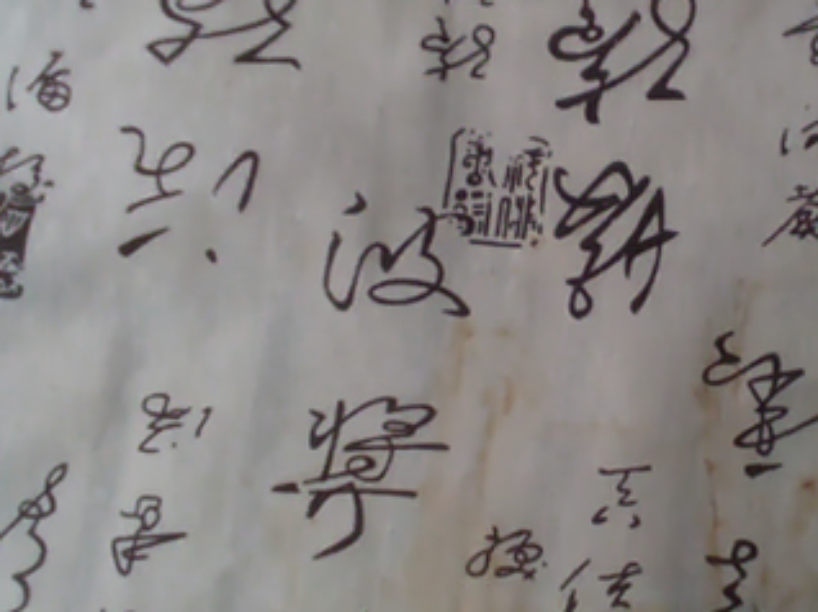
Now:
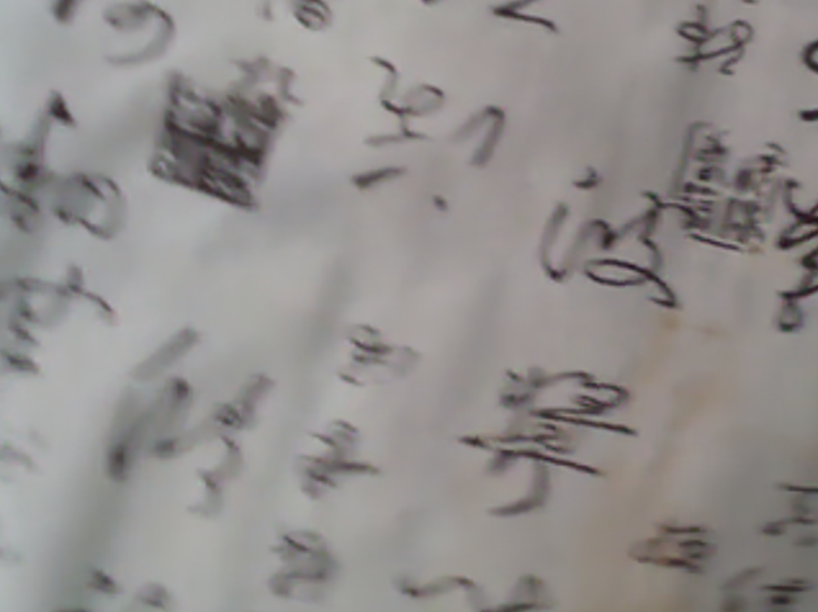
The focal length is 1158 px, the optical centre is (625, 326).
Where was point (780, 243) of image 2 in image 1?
[558, 231]
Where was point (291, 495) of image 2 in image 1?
[106, 578]
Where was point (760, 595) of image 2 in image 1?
[597, 587]
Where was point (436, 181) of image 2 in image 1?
[202, 235]
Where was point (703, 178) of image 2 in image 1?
[473, 183]
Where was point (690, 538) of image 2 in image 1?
[519, 543]
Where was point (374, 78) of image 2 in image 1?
[124, 146]
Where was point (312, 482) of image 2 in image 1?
[127, 561]
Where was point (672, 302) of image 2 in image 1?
[463, 310]
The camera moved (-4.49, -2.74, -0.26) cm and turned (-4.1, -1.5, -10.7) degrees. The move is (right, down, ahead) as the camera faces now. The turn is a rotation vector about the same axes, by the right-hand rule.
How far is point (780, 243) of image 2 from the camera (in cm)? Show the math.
In image 1: (558, 231)
Lens distortion: small
With the camera's turn undone = (558, 231) rotated by (4.1, 1.5, 10.7) degrees = (614, 139)
Parallax in x = 614 - 780 = -166 px
Pixels from centre = 614 - 625 = -11 px
Depth = (focal length * move right - pixels from centre * move ahead) / parallax = (1158 * (-4.49) - (-11) * (-0.26)) / (-166) = (-5199.42 - 2.86) / (-166) = -5202.28 / (-166) = 31.3 cm
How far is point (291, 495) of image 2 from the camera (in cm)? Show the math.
In image 1: (106, 578)
Lens distortion: small
With the camera's turn undone = (106, 578) rotated by (4.1, 1.5, 10.7) degrees = (118, 395)
Parallax in x = 118 - 291 = -173 px
Pixels from centre = 118 - 625 = -507 px
Depth = (focal length * move right - pixels from centre * move ahead) / parallax = (1158 * (-4.49) - (-507) * (-0.26)) / (-173) = (-5199.42 - 131.82) / (-173) = -5331.24 / (-173) = 30.8 cm
